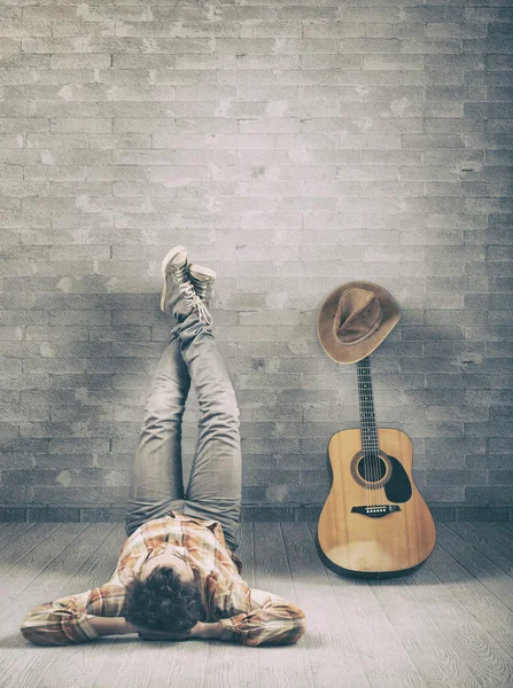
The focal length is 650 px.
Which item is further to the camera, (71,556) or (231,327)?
(231,327)

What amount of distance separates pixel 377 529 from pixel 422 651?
697 mm

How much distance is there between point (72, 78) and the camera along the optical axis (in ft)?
10.7

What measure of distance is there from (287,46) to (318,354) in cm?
155

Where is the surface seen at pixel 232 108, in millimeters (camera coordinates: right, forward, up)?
(-121, 3271, 1181)

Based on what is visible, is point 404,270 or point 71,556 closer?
point 71,556

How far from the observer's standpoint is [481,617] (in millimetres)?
2027

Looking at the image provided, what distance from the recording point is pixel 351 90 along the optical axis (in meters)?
3.27

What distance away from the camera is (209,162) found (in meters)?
3.27

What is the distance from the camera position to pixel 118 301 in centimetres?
327

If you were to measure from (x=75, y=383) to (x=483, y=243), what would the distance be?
2164 millimetres

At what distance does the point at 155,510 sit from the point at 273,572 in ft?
1.73

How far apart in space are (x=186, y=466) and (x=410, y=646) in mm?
1646

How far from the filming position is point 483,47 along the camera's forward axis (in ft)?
10.8

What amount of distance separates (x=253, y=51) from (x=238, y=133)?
1.38 feet

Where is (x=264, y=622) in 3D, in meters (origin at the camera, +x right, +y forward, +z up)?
(0.02, 1.79, -0.76)

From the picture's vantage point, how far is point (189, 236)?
10.7ft

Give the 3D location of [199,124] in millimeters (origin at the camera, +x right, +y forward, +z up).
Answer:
(-287, 3268, 1099)

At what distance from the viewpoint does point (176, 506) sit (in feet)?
7.78

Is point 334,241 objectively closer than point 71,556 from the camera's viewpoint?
No

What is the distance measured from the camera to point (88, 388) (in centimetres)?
327
